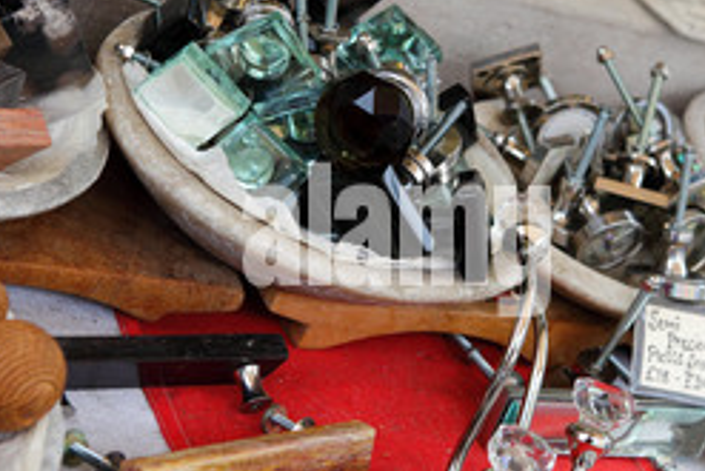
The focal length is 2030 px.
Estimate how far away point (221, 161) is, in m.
0.975
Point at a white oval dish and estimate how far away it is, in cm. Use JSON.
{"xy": [272, 229], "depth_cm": 96.8}
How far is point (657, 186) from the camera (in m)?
1.115
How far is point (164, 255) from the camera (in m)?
1.013
